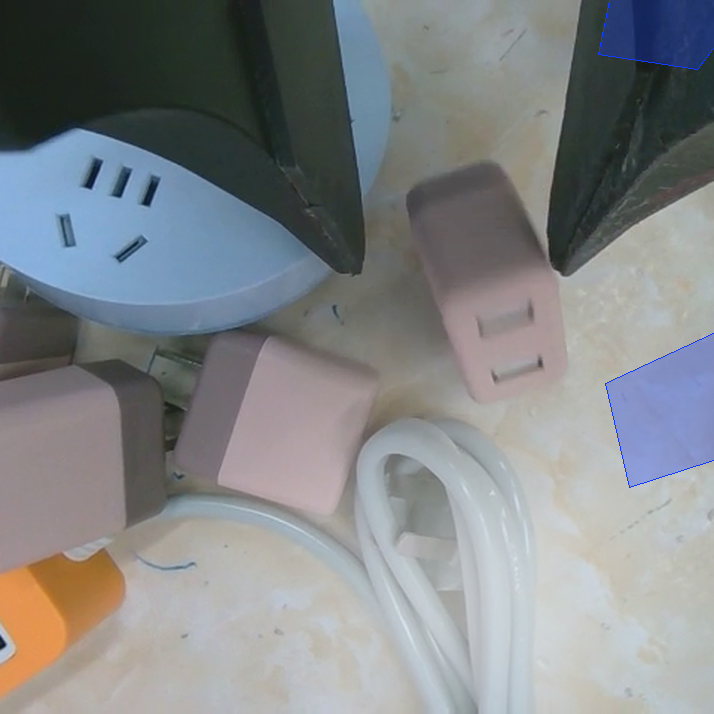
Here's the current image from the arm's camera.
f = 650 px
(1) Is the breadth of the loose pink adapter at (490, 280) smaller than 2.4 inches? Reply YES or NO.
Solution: YES
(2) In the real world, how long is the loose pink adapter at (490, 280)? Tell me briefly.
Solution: The object referred to as the loose pink adapter at (490, 280) is roughly 2.1 inches long.
